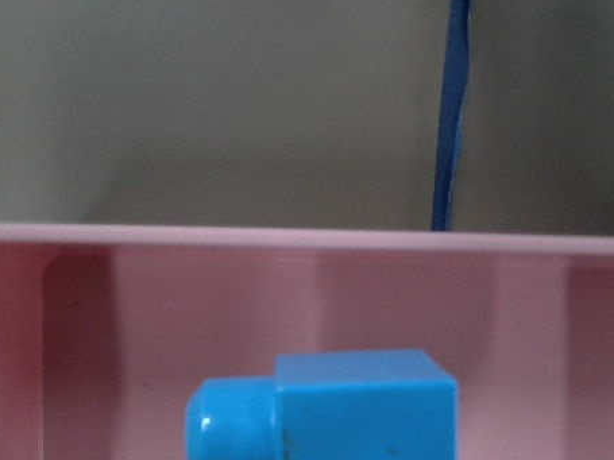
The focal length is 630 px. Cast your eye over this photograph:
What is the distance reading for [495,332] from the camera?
0.849 feet

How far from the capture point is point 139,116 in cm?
24.9

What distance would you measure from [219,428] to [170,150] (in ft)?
0.466

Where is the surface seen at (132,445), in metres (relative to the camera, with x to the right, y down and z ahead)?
(-0.071, 0.088, 0.247)

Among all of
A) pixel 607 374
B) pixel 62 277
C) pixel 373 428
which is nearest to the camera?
pixel 373 428

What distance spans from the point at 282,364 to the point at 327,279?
10.7 centimetres

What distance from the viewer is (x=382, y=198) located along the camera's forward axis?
25.7cm

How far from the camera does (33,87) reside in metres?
0.245

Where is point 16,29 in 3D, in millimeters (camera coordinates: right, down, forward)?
(-114, -79, 245)

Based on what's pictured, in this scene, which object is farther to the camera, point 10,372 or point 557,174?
point 557,174

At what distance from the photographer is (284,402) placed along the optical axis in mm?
129

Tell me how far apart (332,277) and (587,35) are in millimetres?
141

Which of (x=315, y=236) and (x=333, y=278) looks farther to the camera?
(x=333, y=278)

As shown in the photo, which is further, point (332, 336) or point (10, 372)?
point (332, 336)

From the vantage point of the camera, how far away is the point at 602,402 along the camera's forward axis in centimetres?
26.3

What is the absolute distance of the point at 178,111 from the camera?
0.250 m

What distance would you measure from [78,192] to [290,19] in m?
0.109

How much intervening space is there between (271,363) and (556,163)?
0.464 feet

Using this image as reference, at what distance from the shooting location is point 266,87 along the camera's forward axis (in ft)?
0.830

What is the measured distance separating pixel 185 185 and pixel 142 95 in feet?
0.129

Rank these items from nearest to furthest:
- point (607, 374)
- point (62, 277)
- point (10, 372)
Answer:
point (10, 372), point (62, 277), point (607, 374)

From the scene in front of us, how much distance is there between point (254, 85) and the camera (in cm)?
25.3

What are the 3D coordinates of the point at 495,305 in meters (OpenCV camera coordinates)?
(0.077, 0.031, 0.258)
